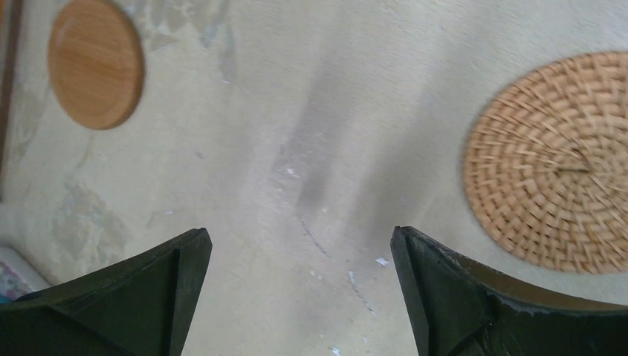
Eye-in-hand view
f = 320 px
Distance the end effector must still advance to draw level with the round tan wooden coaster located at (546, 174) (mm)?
18mm

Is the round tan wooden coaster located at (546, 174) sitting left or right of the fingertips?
right

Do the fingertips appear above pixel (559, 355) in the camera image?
yes

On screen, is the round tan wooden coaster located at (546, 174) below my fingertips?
no

